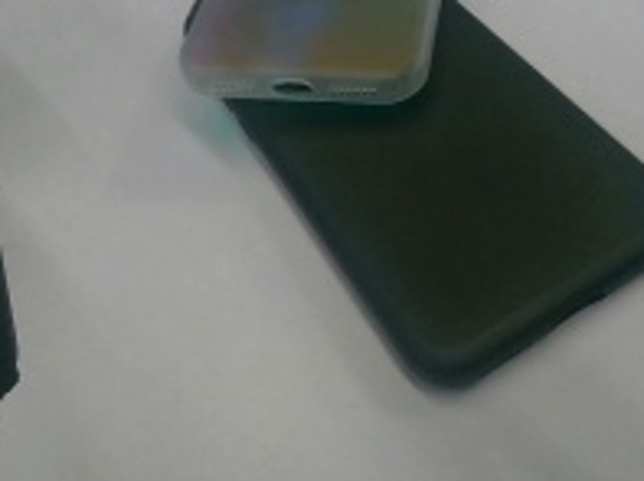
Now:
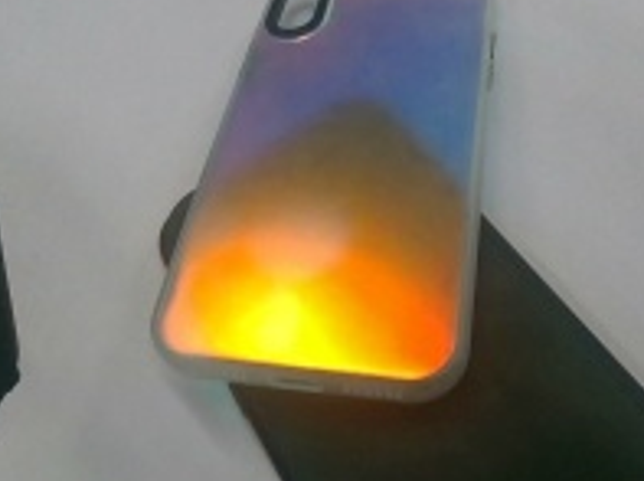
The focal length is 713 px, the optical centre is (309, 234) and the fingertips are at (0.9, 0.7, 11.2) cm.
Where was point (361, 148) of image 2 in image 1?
out of view
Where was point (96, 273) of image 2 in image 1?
[127, 63]
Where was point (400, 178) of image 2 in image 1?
out of view
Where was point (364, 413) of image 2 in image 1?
[347, 121]
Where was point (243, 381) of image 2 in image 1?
[250, 95]
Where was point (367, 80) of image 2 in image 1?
out of view
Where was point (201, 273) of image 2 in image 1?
[217, 24]
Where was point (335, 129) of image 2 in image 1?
out of view
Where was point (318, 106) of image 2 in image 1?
out of view
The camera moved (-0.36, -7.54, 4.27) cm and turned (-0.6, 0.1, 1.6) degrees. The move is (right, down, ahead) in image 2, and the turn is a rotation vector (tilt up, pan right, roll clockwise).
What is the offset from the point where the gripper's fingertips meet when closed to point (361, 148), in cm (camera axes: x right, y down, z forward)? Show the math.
In image 1: out of view, so can't triangulate
Depth by eye ~ 18.7 cm
Right of the camera = (x - centre x) * depth / focal length = (361 - 309) * 18.7 / 713 = 1.4 cm
Down from the camera = (y - centre y) * depth / focal length = (148 - 234) * 18.7 / 713 = -2.3 cm
From the fingertips = (right, down, depth) - fingertips = (1.4, -2.3, 18.7) - (0.9, 0.7, 11.2) = (0.5, -3.0, 7.5) cm
Would closing now pinch that exact spot? no
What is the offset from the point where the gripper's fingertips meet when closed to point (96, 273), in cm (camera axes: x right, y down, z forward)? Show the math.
In image 1: (127, 63)
Lens distortion: small
With the camera's turn undone = (127, 63) rotated by (0.6, -0.1, -1.6) degrees = (120, 60)
Disparity in y = 60 - 273 = -213 px
Pixels from centre = 60 - 234 = -174 px
Depth = (focal length * move down - pixels from centre * move ahead) / disparity = (713 * (-7.54) - (-174) * 4.27) / (-213) = (-5376.02 - (-742.98)) / (-213) = -4633.04 / (-213) = 21.8 cm
Right of the camera = (x - centre x) * depth / focal length = (96 - 309) * 21.8 / 713 = -6.5 cm
Down from the camera = (y - centre y) * depth / focal length = (273 - 234) * 21.8 / 713 = 1.2 cm
From the fingertips = (right, down, depth) - fingertips = (-6.5, 1.2, 21.8) - (0.9, 0.7, 11.2) = (-7.4, 0.5, 10.6) cm
Would closing now pinch that exact spot? no
